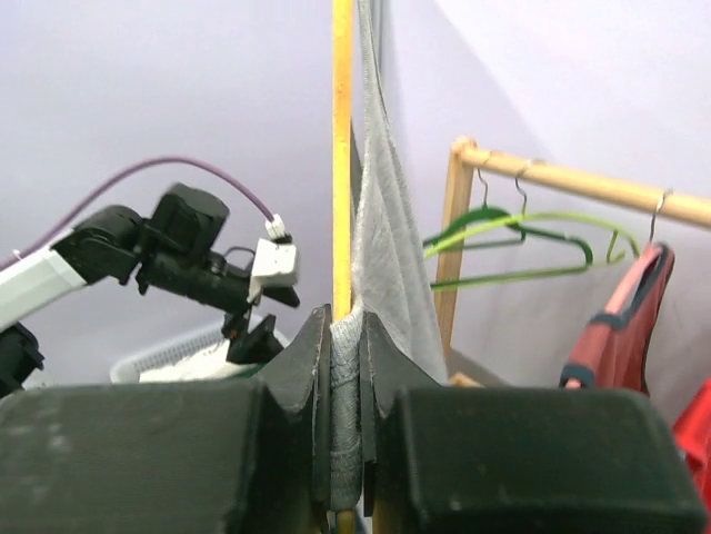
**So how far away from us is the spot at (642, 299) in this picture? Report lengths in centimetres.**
The spot at (642, 299) sits about 48.0 cm away.

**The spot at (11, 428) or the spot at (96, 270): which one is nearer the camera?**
The spot at (11, 428) is closest.

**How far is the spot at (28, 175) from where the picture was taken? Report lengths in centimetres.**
Its depth is about 72.1 cm.

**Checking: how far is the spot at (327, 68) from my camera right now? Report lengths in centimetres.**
Maybe 97.1 cm.

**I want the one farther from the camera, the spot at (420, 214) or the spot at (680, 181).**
That would be the spot at (420, 214).

